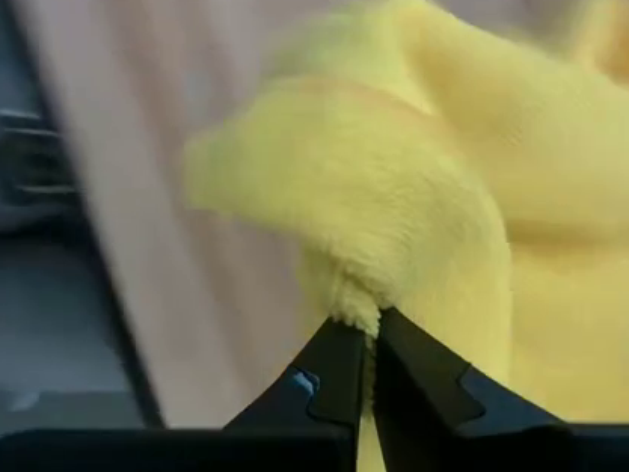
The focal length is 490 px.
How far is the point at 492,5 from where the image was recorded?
285 millimetres

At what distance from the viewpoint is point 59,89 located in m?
0.38

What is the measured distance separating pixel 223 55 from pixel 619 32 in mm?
238

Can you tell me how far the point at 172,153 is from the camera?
1.162ft

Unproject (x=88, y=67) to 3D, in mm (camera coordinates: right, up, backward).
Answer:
(-166, 124, -367)

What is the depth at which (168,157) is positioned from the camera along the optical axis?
0.35 metres

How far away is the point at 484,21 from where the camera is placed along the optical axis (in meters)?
0.29

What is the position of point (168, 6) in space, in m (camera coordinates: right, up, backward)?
(-0.101, 0.158, -0.344)

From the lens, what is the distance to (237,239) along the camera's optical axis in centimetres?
34.6

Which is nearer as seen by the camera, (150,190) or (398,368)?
(398,368)

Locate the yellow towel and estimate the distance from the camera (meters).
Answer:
(358,297), 0.099 meters

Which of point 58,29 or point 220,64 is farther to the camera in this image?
point 58,29

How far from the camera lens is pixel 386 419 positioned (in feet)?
0.28

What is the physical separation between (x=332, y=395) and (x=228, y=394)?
0.32 meters

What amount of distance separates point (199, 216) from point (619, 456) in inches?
13.21

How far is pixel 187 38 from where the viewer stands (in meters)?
0.34

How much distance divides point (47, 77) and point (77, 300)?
0.567 ft

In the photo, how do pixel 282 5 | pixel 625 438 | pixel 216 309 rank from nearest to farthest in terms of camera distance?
pixel 625 438 → pixel 282 5 → pixel 216 309
